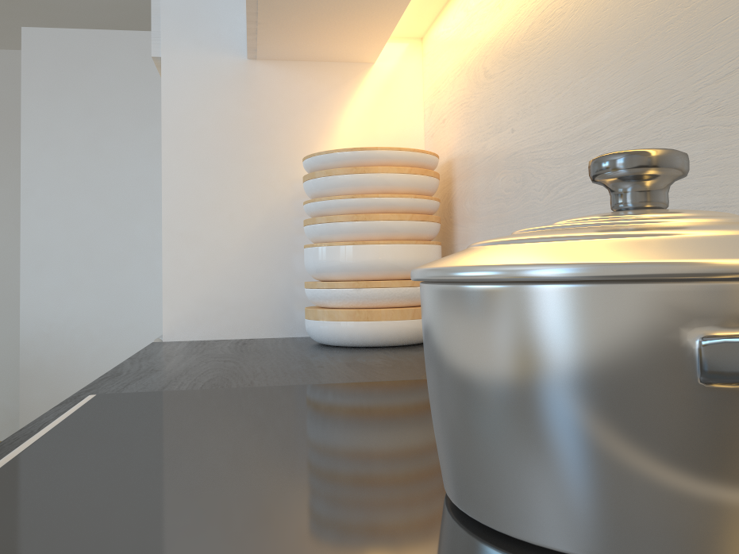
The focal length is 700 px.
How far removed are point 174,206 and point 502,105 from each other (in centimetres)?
74

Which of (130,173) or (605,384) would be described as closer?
(605,384)

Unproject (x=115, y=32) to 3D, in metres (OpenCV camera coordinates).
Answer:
(-1.34, -1.30, 3.64)

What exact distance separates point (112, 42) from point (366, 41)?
2.73 metres

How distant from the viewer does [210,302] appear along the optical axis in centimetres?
148

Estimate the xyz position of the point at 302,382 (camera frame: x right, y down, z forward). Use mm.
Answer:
(-82, 129, 875)

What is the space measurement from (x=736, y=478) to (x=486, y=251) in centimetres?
14

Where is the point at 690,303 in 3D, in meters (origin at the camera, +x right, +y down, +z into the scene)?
(0.13, 0.01, 0.28)

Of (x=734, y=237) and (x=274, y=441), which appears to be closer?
(x=734, y=237)

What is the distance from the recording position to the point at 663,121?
0.66 m

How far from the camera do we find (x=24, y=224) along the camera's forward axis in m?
3.57

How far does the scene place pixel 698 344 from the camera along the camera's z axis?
10.9 inches

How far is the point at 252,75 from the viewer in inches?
58.8

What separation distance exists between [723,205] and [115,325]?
11.4 ft

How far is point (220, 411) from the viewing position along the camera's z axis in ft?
2.21

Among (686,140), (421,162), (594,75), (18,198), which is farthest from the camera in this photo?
(18,198)

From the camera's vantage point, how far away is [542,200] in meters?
0.94

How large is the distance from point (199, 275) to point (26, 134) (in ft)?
8.63

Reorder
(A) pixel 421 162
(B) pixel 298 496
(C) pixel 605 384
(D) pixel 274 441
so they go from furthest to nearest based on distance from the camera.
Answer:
(A) pixel 421 162 > (D) pixel 274 441 > (B) pixel 298 496 > (C) pixel 605 384

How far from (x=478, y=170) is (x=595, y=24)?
0.44 m

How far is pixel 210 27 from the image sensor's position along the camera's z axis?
58.2 inches

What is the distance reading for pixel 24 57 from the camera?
3.57 m
